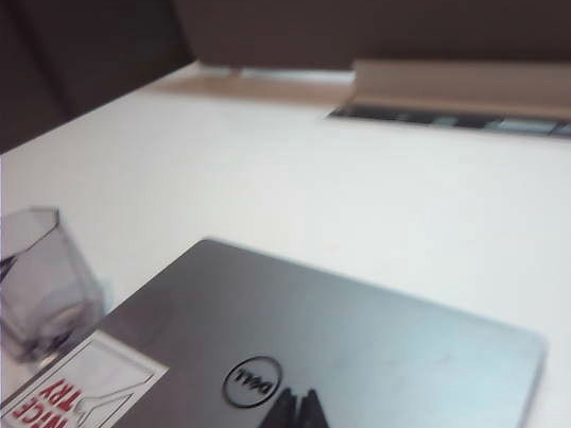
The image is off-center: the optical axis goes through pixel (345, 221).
If the gripper's fingertips are the origin and the axes are the camera's (x right, y up, z forward), what are the laptop lid's coordinates in inches?
Answer: (0.5, -1.8, 9.5)
Write the position of the cup relative to the camera as x, y, z, in inches, using the axes x right, y up, z forward.
Answer: (-9.1, -1.8, 14.6)
